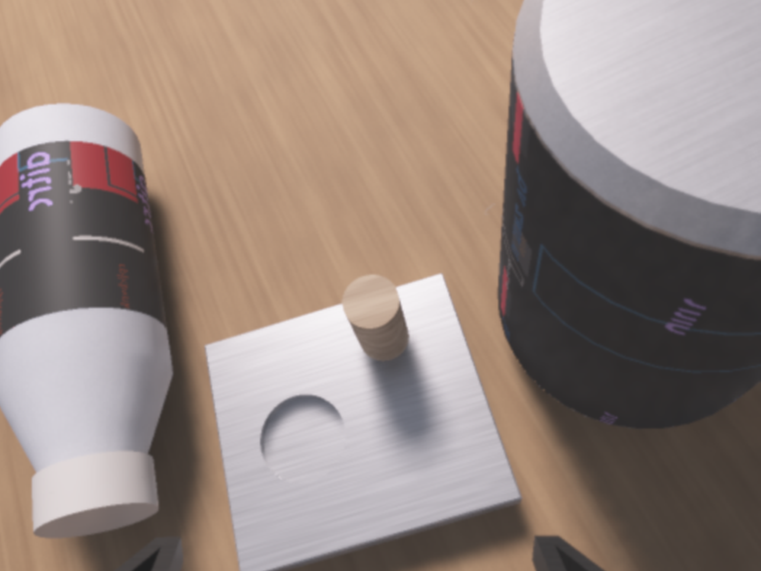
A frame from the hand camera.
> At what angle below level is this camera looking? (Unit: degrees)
65 degrees
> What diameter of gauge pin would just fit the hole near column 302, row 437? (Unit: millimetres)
24 mm
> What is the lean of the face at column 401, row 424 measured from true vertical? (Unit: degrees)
90 degrees
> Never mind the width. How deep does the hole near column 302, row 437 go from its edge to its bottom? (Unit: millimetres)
4 mm
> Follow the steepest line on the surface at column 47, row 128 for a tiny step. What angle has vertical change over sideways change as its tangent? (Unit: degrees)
13 degrees
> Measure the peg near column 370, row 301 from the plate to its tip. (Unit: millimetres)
27 mm
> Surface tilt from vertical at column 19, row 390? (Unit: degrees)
58 degrees
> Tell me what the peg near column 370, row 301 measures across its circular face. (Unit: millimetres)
15 mm
